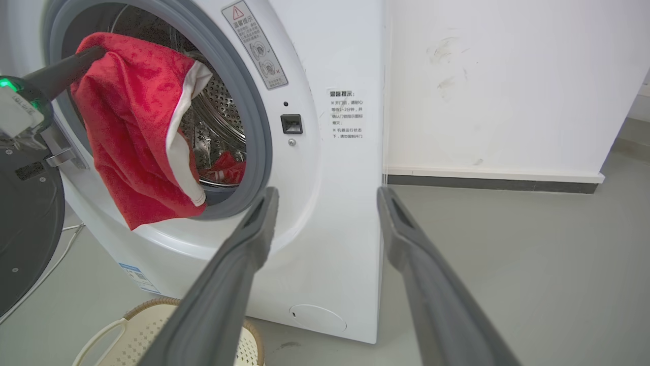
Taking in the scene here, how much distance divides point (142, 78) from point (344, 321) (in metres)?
0.480

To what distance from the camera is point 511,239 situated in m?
0.685

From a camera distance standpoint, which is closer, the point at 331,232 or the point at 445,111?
the point at 331,232

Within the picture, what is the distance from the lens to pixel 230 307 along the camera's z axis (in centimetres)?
6.5

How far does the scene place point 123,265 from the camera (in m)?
0.580

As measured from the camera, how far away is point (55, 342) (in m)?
0.598

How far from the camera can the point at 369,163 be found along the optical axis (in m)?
0.258

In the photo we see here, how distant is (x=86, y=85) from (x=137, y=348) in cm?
50.9

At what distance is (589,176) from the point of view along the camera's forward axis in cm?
75.0

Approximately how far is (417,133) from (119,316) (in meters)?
1.017

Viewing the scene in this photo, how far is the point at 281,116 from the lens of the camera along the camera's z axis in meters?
0.272

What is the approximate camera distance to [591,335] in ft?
1.492

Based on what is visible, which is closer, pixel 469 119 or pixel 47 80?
pixel 47 80

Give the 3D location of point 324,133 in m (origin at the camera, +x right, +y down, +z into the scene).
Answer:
(0.002, -0.046, 0.251)

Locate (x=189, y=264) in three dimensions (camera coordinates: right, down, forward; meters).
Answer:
(-0.259, 0.164, 0.480)

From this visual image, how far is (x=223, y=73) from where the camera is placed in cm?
26.0

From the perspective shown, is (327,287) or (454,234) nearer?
(327,287)

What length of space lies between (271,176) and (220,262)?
260 millimetres

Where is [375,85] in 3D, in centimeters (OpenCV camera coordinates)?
(4.5, -8.1, 21.4)

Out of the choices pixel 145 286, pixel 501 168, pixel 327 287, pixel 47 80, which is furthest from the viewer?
pixel 501 168

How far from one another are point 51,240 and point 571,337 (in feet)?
3.231

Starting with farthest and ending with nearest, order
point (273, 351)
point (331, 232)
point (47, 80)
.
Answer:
point (273, 351) > point (331, 232) > point (47, 80)

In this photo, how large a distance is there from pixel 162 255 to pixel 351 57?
516mm
